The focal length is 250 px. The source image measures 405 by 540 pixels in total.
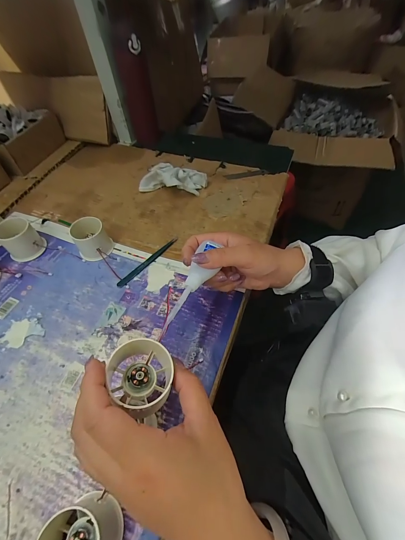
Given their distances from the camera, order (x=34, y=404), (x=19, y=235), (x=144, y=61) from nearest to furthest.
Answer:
(x=34, y=404)
(x=19, y=235)
(x=144, y=61)

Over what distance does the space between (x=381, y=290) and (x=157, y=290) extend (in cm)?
27.4

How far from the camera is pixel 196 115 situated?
1003 millimetres

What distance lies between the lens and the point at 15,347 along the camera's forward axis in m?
0.322

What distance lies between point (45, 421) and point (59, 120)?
655 millimetres

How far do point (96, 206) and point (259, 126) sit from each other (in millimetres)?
1020

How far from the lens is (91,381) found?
0.529 feet

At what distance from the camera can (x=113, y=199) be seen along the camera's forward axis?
499 millimetres

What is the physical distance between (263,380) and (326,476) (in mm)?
114

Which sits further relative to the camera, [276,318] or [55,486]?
[276,318]

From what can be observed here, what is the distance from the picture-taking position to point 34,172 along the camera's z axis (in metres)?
0.544

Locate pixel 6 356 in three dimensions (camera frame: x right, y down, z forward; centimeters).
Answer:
(-25.6, 11.2, 31.6)

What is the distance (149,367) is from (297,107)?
1.781 m

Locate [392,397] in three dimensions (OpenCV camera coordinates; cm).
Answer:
(14.6, 9.8, 18.9)

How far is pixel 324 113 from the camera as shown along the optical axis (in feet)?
4.631

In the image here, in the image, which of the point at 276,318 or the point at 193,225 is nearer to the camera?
the point at 193,225

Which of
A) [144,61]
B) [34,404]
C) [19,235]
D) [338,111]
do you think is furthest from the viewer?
[338,111]

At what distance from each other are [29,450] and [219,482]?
23.1 centimetres

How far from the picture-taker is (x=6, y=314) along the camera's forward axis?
34.9cm

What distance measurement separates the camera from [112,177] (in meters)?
0.540

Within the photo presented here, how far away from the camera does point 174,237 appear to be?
434 millimetres

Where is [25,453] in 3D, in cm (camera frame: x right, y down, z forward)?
(-18.7, 19.4, 25.5)

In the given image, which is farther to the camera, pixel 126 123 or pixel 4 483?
pixel 126 123
